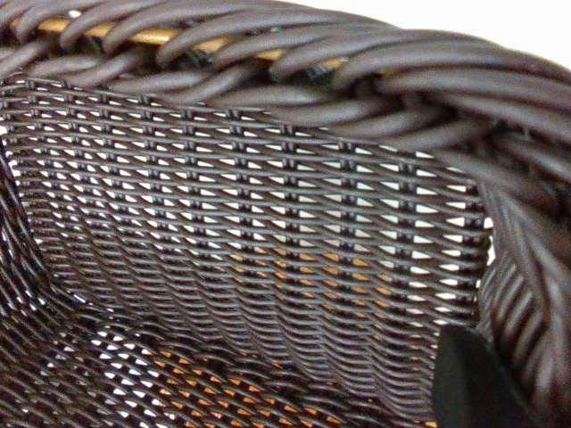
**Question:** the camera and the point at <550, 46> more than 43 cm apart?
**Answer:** No

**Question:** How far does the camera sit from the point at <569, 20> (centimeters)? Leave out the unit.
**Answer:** 30

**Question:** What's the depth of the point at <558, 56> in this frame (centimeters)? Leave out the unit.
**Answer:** 31

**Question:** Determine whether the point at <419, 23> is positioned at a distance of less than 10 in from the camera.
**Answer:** No

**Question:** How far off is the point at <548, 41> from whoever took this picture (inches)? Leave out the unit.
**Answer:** 12

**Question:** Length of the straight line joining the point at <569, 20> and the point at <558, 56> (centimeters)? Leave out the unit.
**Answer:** 2

